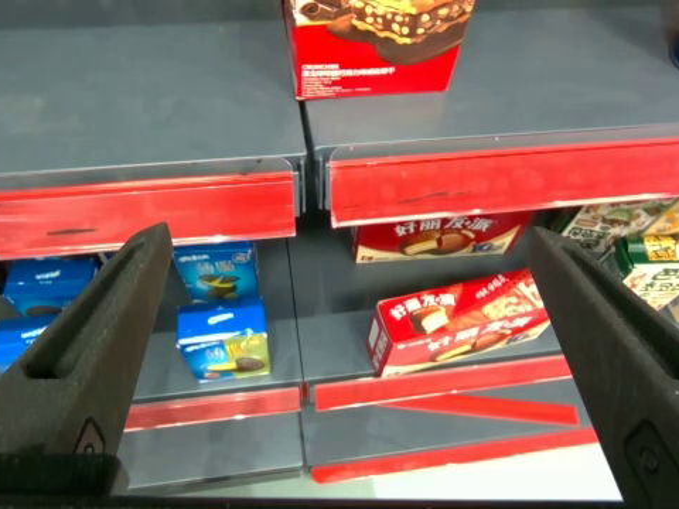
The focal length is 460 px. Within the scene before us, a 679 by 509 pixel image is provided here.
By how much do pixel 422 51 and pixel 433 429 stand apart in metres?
0.925

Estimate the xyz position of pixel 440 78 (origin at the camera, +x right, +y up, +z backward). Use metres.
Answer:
(0.063, 0.110, -0.290)

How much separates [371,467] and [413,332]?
2.008ft

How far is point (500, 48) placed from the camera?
0.328 meters

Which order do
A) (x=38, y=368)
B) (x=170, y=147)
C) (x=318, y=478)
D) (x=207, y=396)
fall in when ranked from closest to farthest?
(x=38, y=368), (x=170, y=147), (x=207, y=396), (x=318, y=478)

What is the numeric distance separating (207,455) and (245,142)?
84.3 centimetres

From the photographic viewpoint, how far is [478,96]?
0.300 metres

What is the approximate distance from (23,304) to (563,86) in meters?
0.647

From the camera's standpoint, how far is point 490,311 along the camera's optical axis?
0.591 m

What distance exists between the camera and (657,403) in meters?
0.079

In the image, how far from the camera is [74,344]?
0.082 m

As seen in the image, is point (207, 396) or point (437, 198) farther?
point (207, 396)

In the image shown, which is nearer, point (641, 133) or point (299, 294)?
point (641, 133)

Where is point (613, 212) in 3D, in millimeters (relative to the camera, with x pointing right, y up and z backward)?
(362, 55, -624)

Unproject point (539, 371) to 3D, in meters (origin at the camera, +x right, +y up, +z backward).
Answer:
(0.300, -0.175, -0.705)

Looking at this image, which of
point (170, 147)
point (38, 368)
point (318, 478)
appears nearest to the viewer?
point (38, 368)

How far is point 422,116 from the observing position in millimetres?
286

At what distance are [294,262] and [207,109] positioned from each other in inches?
18.56

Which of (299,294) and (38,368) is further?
(299,294)

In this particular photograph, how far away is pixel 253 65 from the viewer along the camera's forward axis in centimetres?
30.7

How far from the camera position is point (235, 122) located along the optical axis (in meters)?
0.277

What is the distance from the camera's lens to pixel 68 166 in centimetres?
25.0

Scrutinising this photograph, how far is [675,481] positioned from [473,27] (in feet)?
1.104
